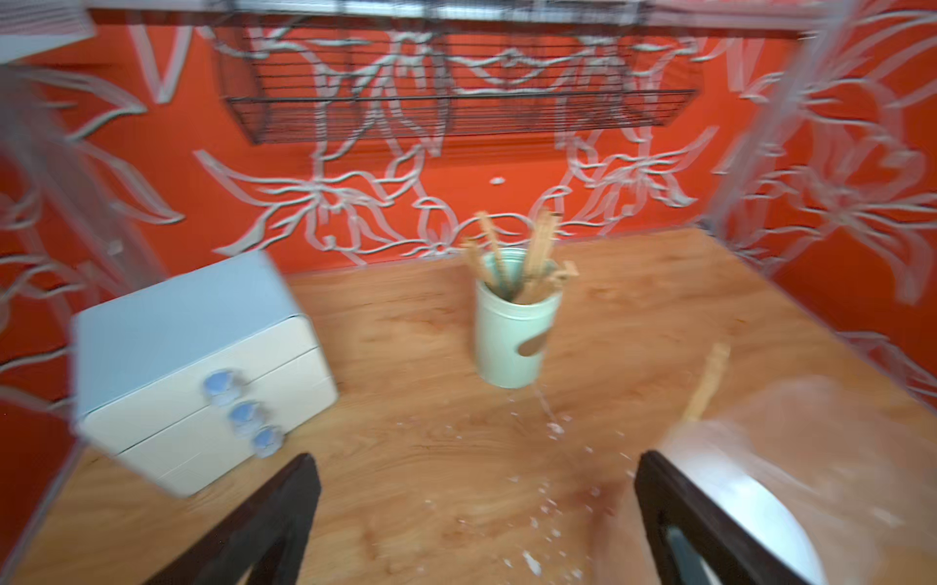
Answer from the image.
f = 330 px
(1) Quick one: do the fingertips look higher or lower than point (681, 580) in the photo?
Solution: higher
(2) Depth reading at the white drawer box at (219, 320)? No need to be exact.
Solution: 308 mm
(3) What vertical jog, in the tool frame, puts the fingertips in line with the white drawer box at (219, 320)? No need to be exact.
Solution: down: 80 mm
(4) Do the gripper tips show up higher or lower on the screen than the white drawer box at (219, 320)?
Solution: lower
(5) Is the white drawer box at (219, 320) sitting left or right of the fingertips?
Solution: left
